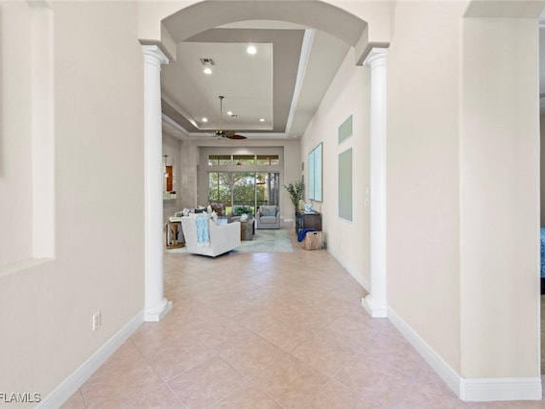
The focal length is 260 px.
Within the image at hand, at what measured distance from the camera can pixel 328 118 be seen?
5675 millimetres

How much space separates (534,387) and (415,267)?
3.18 ft

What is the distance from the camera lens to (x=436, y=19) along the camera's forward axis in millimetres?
1891

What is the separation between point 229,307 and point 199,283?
3.26ft

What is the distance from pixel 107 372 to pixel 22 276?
3.26 ft

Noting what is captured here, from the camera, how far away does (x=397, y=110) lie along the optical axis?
2.50m

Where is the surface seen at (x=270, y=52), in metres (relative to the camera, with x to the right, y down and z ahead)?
(-0.03, -2.63, 4.55)

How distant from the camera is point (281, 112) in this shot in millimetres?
7507

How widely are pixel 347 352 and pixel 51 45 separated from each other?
3.01 m

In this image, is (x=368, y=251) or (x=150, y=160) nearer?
(x=150, y=160)

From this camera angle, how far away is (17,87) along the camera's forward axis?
5.19 ft

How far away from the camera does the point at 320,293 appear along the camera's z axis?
342cm

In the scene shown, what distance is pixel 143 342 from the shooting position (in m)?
2.37

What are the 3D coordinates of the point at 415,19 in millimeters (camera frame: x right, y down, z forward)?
(1201, -1542, 2153)

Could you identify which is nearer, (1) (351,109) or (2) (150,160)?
(2) (150,160)

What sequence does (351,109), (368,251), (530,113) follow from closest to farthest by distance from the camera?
(530,113), (368,251), (351,109)

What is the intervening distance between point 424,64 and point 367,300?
7.73 feet

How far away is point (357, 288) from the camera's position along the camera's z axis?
11.7 ft

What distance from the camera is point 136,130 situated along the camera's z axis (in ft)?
8.56

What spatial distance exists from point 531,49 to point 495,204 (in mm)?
1021

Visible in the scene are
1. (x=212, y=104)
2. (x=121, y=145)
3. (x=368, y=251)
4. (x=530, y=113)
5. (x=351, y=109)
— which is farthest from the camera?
(x=212, y=104)

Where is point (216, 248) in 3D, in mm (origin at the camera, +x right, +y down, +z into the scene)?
(-1111, 874, 5300)

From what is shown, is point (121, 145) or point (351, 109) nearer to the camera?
point (121, 145)
